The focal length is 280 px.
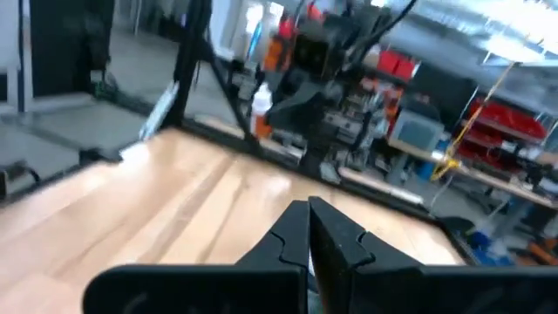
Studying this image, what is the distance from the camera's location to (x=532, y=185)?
2650mm

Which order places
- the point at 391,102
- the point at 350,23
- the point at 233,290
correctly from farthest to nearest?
the point at 391,102, the point at 350,23, the point at 233,290

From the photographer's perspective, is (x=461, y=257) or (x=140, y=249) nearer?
(x=140, y=249)

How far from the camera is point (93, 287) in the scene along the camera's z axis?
0.03 metres

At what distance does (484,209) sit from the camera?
3.55 meters

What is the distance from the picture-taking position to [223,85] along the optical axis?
2.123 ft

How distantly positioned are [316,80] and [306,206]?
246 millimetres

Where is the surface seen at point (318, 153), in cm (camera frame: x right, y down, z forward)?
(9.6, -1.1, 70.5)

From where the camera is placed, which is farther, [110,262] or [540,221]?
[540,221]

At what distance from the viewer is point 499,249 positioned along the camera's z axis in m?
2.37

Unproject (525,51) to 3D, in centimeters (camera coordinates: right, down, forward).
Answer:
(349.7, -153.3, 399.4)

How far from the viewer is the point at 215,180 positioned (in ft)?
1.76

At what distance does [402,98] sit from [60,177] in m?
2.29

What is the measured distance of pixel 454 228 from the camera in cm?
69.5

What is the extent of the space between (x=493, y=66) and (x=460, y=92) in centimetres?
54.8

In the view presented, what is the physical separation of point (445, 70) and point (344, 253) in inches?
198.25

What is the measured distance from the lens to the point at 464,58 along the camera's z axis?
13.619 ft
